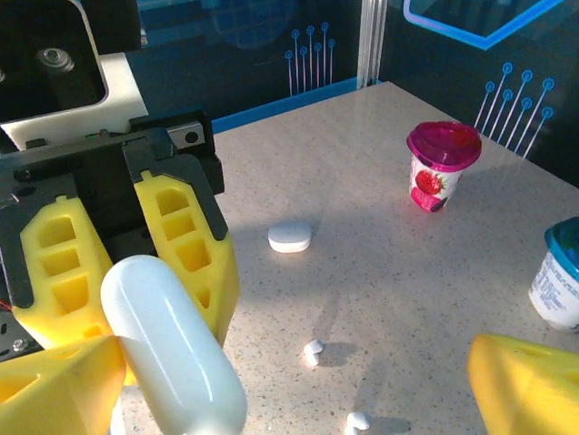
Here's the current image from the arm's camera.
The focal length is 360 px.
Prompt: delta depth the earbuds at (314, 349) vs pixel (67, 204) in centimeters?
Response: 25.9 centimeters

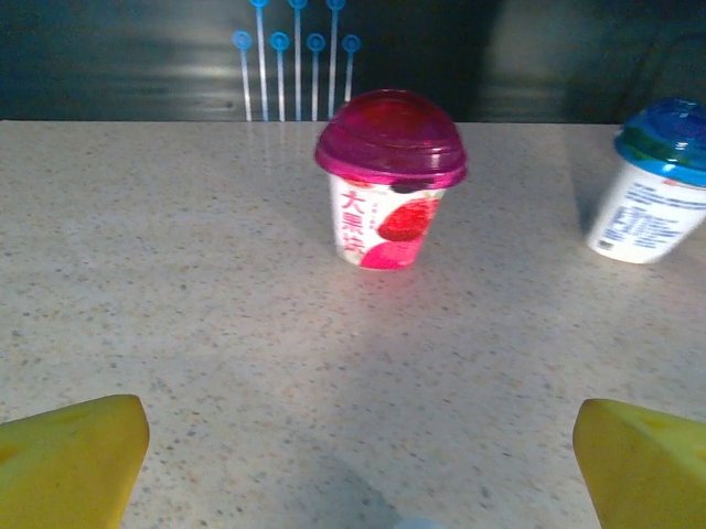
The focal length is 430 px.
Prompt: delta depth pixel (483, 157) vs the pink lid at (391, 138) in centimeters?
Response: 20.7 centimeters

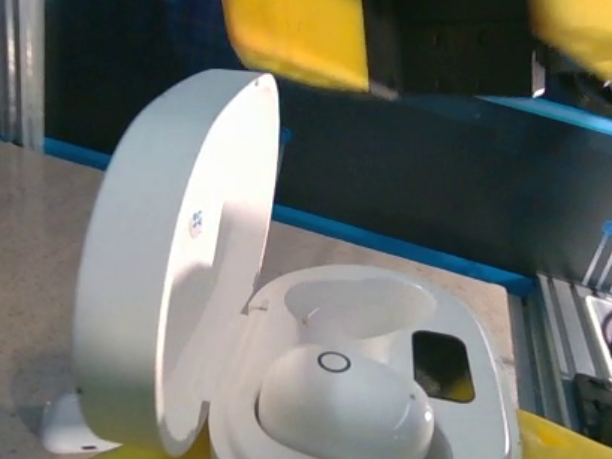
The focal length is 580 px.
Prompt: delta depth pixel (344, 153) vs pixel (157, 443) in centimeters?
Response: 68.3 centimeters

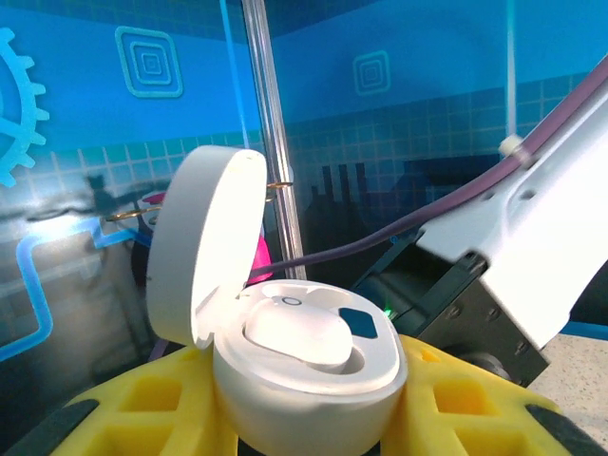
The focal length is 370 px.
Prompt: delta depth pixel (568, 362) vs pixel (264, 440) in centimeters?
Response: 46.4 centimeters

